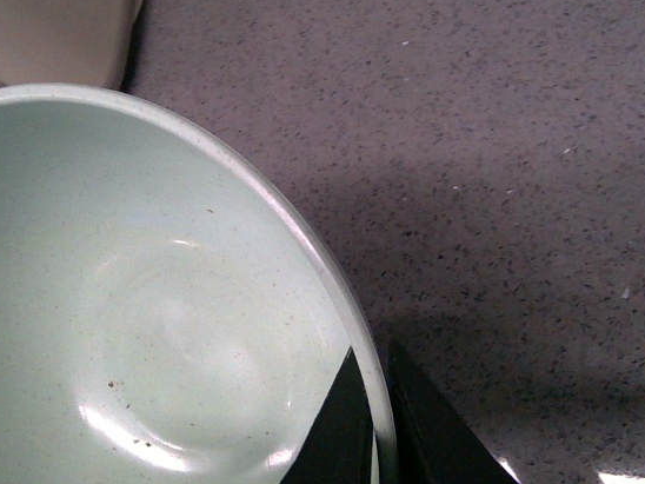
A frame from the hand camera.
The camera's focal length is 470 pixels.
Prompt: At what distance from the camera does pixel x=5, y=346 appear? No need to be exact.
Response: I'd say 14 centimeters.

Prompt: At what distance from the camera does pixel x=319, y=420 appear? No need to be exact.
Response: I'd say 7 centimeters.

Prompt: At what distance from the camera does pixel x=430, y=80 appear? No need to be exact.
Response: I'd say 24 centimeters.

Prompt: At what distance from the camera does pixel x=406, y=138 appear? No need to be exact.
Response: I'd say 24 centimeters.

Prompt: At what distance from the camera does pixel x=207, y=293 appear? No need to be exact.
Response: I'd say 13 centimeters.

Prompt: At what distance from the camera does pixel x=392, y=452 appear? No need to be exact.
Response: I'd say 8 centimeters.

